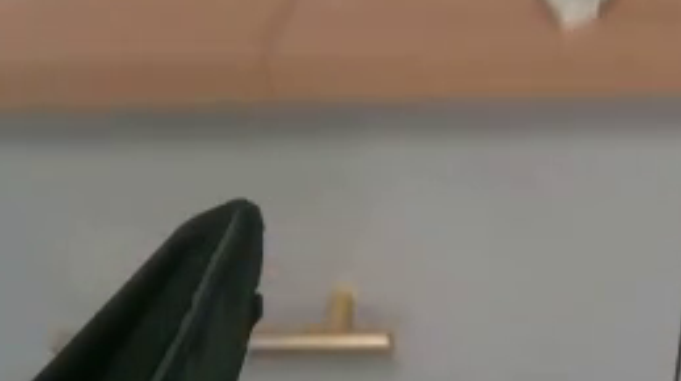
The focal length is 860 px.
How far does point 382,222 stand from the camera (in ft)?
1.196

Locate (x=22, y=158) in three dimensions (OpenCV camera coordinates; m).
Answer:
(-0.119, -0.011, 0.365)

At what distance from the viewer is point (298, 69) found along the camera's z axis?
307mm

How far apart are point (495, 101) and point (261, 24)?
88 millimetres

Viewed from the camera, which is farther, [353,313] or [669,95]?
[353,313]

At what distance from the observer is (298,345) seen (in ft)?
1.275

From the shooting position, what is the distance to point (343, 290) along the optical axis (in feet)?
1.303

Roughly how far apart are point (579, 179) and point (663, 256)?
0.062 metres

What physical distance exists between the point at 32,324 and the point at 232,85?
0.633 feet

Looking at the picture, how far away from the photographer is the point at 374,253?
14.92 inches

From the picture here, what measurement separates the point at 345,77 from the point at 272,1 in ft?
0.179

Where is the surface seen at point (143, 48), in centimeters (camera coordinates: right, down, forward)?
(-6.6, -4.9, 32.3)

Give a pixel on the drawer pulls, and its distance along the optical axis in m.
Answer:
[327, 337], 0.382 m

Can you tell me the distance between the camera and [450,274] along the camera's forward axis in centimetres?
38.2

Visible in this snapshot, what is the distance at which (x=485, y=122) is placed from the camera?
31.9 cm

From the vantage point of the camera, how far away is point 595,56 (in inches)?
11.31

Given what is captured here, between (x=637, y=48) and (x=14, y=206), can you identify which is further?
(x=14, y=206)

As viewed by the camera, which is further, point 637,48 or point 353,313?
point 353,313
